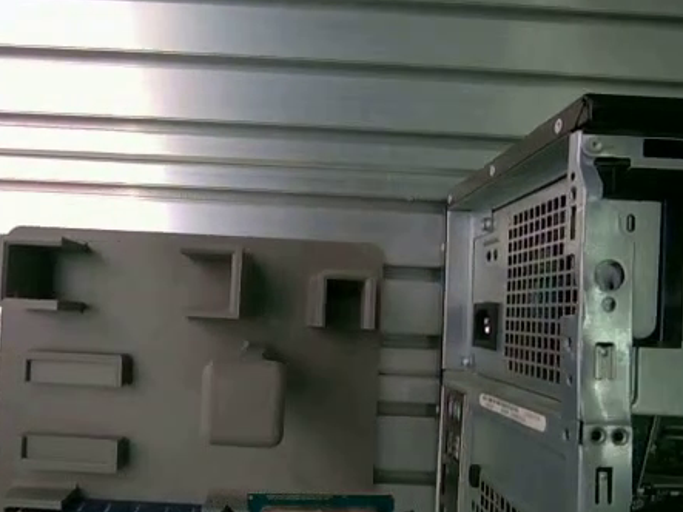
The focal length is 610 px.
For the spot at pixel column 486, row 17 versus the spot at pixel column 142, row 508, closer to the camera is the spot at pixel column 142, row 508.
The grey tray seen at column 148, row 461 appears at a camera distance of 332 mm.
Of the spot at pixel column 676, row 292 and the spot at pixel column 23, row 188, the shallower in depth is the spot at pixel column 676, row 292.
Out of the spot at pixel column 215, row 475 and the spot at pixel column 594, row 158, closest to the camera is the spot at pixel column 594, row 158.
